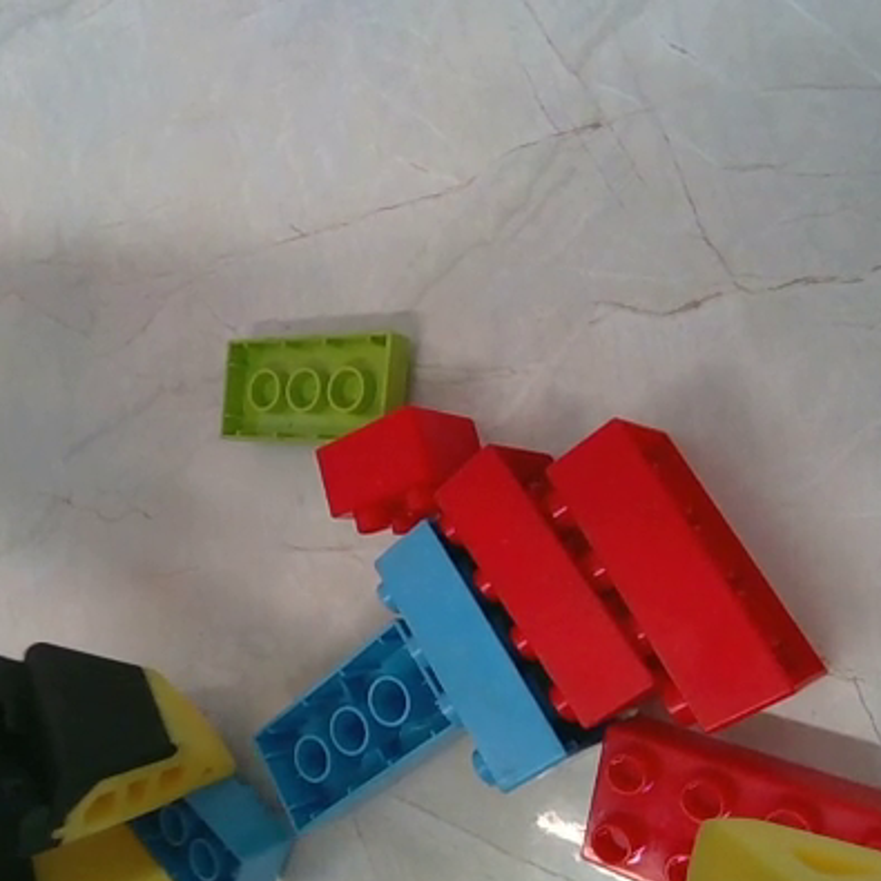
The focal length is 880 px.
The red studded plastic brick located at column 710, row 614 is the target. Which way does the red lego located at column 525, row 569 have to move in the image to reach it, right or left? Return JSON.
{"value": "right"}
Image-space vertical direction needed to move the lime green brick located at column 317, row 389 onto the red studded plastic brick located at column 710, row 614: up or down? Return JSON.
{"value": "down"}
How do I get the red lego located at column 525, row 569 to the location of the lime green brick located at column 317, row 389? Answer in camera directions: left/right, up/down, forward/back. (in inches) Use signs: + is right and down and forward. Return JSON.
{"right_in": -1.8, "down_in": -2.0, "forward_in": 2.5}
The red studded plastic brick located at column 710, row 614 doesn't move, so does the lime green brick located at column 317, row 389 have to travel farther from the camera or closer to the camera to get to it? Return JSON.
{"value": "closer"}
